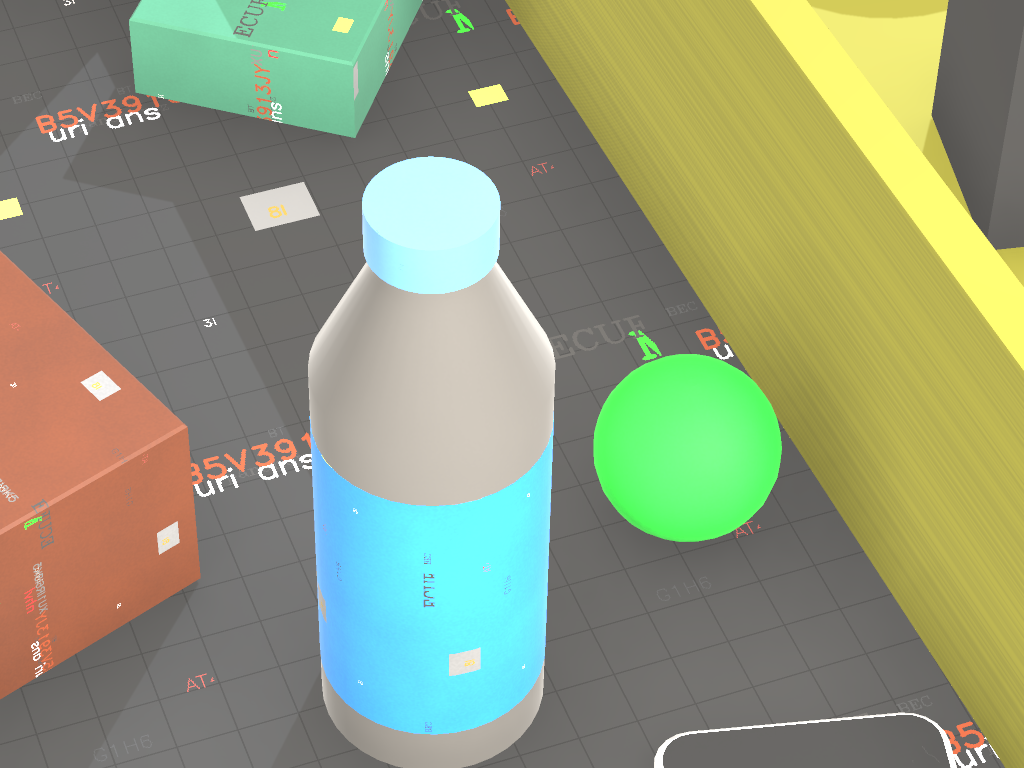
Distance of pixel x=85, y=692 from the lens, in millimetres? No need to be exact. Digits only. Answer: 790
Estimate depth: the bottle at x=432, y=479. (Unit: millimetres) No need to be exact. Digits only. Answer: 697
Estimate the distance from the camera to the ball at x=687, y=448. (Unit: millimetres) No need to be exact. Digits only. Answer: 794
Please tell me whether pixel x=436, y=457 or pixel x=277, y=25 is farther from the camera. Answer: pixel x=277, y=25
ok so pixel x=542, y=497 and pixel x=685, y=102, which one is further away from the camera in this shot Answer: pixel x=685, y=102
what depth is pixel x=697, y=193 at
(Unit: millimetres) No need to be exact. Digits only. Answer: 871
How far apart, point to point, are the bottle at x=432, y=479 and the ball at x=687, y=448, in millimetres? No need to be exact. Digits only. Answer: 115
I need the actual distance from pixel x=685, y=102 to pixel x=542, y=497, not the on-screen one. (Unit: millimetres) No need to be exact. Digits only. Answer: 175
